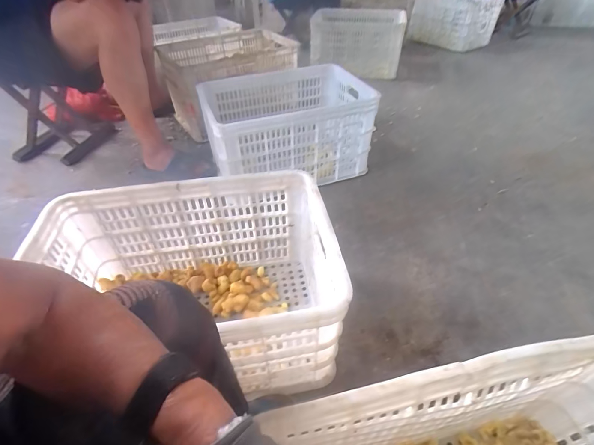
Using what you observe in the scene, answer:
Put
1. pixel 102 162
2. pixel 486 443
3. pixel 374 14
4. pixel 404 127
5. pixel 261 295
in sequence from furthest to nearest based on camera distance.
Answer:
1. pixel 374 14
2. pixel 404 127
3. pixel 102 162
4. pixel 261 295
5. pixel 486 443

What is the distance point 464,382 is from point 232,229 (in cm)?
54.5

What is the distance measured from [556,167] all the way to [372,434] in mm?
1244

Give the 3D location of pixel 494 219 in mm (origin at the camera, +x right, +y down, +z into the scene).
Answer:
(613, -10, 994)

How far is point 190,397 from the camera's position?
0.22 meters

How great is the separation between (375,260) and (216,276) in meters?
0.42

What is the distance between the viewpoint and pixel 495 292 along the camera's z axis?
792mm

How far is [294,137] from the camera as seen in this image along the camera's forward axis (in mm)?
957

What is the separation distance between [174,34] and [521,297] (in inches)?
68.49

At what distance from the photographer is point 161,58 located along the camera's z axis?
1.22m

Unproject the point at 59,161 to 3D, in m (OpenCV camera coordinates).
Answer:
(-0.914, -0.233, 1.233)

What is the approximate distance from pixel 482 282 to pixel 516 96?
127.6cm

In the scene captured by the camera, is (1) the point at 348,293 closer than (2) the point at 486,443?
Yes

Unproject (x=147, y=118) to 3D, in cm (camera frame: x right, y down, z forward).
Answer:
(-48.4, -33.7, 103.6)

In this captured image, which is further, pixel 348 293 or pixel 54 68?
pixel 54 68

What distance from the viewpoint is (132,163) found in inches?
49.26

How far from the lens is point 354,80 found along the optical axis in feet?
3.71

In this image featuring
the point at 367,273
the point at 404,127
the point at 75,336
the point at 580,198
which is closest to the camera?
the point at 75,336

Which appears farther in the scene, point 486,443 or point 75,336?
point 486,443

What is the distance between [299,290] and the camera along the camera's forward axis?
2.568 ft

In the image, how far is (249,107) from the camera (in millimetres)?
1212

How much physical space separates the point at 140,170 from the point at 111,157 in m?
0.19

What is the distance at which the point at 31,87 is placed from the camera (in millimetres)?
987
